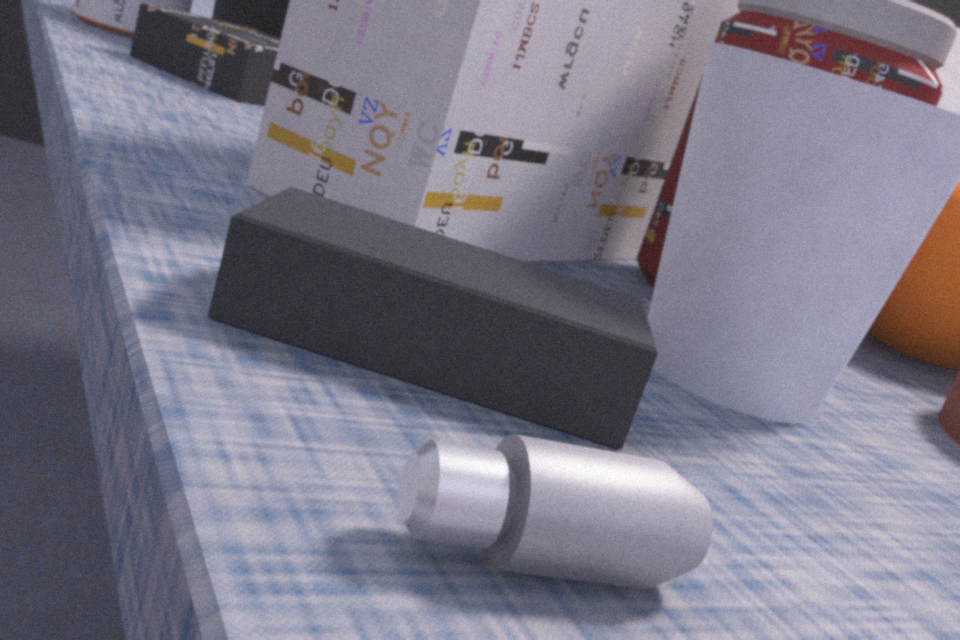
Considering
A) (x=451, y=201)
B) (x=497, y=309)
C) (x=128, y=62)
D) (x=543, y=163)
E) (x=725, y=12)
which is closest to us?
(x=497, y=309)

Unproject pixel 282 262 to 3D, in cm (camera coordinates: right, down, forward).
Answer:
(-3.8, -1.1, 19.4)

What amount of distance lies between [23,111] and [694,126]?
9.570 feet

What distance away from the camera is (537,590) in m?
0.139

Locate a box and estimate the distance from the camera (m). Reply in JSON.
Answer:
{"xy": [437, 314], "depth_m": 0.194}

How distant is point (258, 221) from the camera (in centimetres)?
19.2

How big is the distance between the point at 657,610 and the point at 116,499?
0.091 meters

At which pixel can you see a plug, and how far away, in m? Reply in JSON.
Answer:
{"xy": [558, 510], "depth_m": 0.133}

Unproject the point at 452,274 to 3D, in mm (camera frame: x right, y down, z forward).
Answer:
(-5, -9, 198)

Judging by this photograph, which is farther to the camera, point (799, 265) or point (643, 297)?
point (643, 297)

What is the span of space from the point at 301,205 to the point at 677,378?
105mm

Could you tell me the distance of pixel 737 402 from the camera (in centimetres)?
24.8

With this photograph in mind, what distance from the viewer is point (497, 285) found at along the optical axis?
0.659 feet

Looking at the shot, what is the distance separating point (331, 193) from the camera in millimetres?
297

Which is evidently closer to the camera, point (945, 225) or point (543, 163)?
point (543, 163)

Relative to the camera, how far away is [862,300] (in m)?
0.240

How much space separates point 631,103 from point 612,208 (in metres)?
0.041

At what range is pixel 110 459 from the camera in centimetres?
17.8

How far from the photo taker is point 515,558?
0.134m
